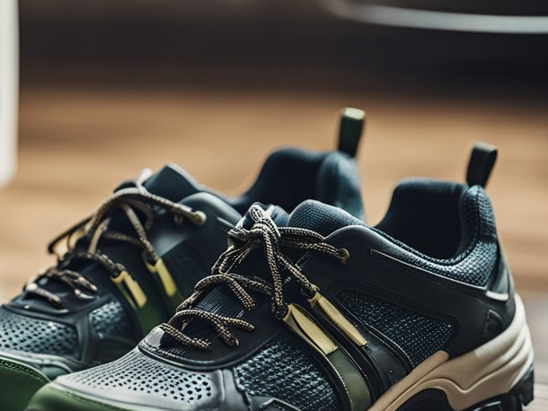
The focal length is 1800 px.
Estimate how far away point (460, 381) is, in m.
0.834
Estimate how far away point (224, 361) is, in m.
0.776
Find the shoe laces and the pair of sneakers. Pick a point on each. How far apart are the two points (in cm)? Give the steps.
Shoe laces: pixel (249, 284), depth ≈ 79.4 cm
Pair of sneakers: pixel (235, 338), depth ≈ 78.1 cm
Difference across the image ≈ 2.4 cm
Depth difference = 79.4 - 78.1 = 1.3 cm
Distance = √(difference across the image² + depth difference²) = √(2.4² + 1.3²) = 2.7 cm
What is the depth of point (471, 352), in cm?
83.3
